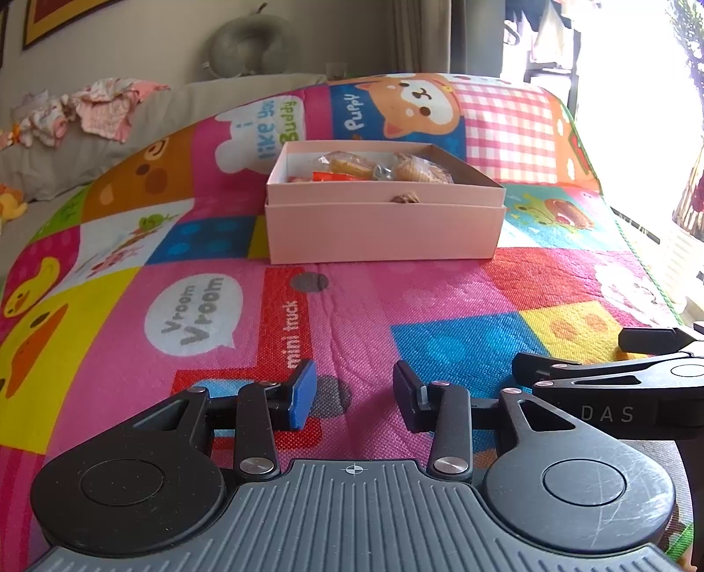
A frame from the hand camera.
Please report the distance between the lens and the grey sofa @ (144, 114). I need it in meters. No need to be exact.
0.82
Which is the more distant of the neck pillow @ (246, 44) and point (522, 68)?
point (522, 68)
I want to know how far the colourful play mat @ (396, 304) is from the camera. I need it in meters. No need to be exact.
0.22
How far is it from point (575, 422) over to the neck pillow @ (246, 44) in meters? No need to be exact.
1.31
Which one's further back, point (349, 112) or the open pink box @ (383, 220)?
point (349, 112)
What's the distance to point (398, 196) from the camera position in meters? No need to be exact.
0.24
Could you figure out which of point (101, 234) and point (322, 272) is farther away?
point (101, 234)
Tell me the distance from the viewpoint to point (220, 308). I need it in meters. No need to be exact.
0.21
